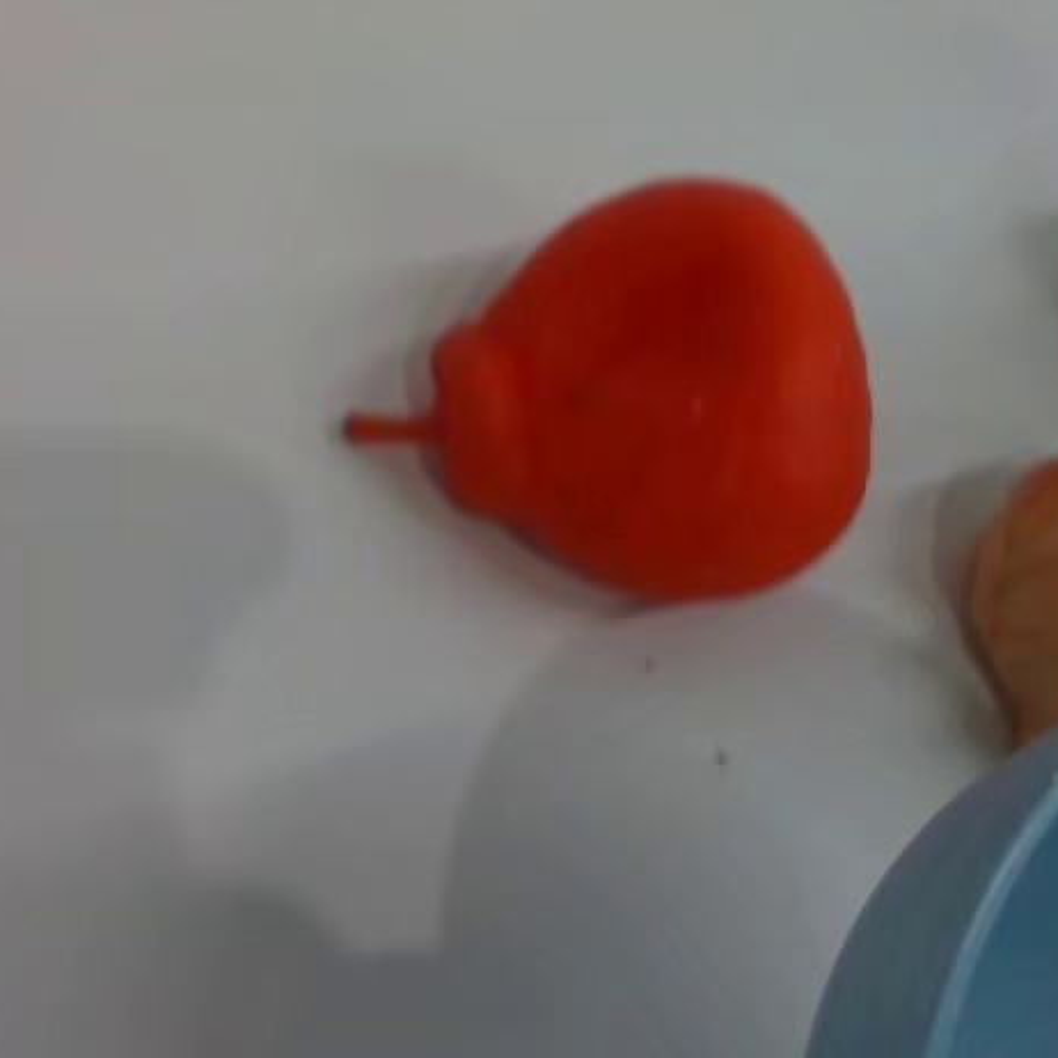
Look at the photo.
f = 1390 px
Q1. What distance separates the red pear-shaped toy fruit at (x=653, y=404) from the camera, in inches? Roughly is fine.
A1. 10 in from the camera.

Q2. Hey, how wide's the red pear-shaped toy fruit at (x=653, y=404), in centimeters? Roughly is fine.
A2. Roughly 8 cm.

